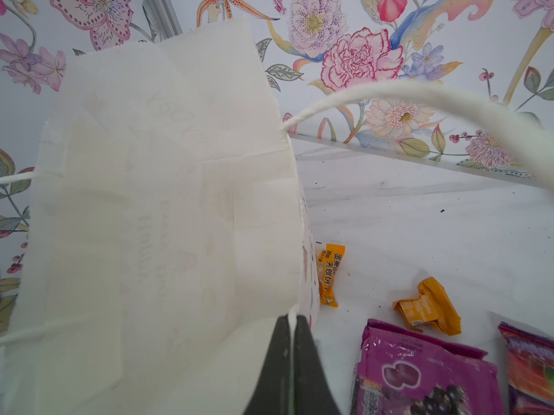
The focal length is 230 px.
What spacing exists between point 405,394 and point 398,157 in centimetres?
42.0

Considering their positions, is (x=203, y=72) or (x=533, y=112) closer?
(x=203, y=72)

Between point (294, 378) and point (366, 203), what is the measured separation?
1.381 ft

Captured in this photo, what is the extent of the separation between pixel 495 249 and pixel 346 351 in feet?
0.943

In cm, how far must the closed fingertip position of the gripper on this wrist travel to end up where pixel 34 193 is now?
16.5

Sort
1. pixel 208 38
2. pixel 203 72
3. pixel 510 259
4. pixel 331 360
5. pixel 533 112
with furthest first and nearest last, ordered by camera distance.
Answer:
pixel 533 112, pixel 510 259, pixel 331 360, pixel 203 72, pixel 208 38

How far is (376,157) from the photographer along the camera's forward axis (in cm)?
51.6

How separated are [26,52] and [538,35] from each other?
2.611ft

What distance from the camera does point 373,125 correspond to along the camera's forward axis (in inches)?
20.57

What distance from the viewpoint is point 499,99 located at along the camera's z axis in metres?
0.387

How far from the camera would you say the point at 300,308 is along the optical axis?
9.7cm

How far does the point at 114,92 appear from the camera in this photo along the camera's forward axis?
16.0cm

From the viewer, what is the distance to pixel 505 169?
1.496 feet

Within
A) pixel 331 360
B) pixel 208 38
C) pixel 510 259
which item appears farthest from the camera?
pixel 510 259

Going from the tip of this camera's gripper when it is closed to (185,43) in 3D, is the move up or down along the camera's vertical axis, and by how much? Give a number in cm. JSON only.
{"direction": "up", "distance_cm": 13.8}

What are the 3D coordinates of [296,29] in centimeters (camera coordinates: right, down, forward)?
(4.1, -33.8, 45.4)

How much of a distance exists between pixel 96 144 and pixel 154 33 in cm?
53.4

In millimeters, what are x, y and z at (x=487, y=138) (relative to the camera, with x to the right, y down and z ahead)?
(422, -130, 438)

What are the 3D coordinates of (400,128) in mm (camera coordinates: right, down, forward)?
(278, -168, 500)

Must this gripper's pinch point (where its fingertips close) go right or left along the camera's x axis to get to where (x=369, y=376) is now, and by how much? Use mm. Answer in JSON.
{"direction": "right", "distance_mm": 98}

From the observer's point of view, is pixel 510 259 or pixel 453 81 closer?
pixel 510 259

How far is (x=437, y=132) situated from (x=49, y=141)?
591 millimetres

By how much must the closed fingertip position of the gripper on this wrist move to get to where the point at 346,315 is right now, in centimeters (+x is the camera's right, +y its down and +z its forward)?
(9.9, 10.2, 24.8)

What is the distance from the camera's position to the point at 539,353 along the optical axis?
261mm

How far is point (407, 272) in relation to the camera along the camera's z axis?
1.191 ft

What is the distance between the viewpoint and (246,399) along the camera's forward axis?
19.4 cm

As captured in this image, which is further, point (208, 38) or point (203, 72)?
point (203, 72)
